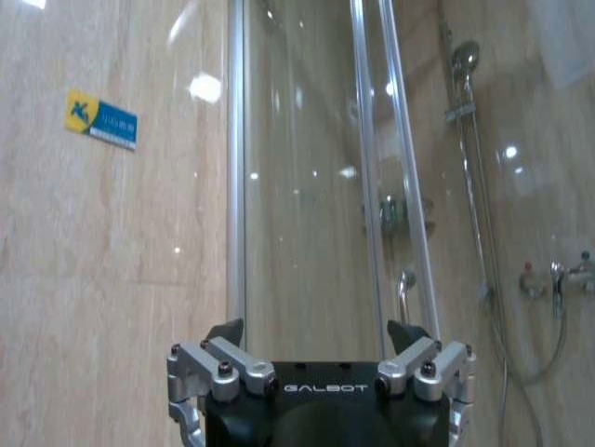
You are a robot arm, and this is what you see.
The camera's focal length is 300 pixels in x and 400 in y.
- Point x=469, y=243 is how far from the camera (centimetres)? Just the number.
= 121.2
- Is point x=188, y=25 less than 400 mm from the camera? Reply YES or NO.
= NO
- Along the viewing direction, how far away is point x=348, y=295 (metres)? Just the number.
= 0.571
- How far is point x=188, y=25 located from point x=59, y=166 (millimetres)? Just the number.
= 436
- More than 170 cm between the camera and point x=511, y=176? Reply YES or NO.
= NO
